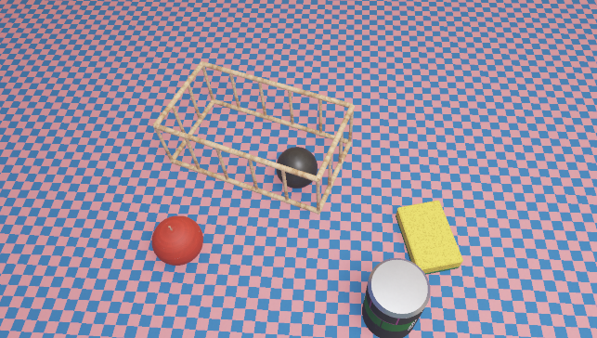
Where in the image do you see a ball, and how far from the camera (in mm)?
[297, 162], 700 mm

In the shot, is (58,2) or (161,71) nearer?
(161,71)

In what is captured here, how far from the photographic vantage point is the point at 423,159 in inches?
30.29

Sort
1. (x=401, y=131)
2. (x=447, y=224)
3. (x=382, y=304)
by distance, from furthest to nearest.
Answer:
(x=401, y=131) > (x=447, y=224) > (x=382, y=304)

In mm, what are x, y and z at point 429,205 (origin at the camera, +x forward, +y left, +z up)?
(689, -199, -55)

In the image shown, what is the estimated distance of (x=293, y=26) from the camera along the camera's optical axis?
3.205ft

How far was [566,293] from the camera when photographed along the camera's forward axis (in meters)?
0.629

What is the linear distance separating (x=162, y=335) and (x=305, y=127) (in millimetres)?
403

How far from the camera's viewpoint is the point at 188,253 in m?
0.645

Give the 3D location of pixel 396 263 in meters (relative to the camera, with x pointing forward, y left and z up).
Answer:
(0.552, -0.120, -0.114)

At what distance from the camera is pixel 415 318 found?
1.767 ft

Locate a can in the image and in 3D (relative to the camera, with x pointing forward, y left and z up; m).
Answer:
[395, 298], at (0.528, -0.113, -0.151)

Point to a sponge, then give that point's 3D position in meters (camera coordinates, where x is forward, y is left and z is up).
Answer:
(428,237), at (0.660, -0.189, -0.099)

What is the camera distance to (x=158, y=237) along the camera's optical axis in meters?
0.643

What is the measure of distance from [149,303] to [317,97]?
39.4 centimetres

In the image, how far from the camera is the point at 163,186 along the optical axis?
30.11 inches

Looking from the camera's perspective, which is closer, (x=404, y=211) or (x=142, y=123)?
(x=404, y=211)

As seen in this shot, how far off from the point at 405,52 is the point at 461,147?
0.248 m

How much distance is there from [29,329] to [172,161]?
31.7 centimetres

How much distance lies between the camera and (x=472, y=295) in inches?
25.00
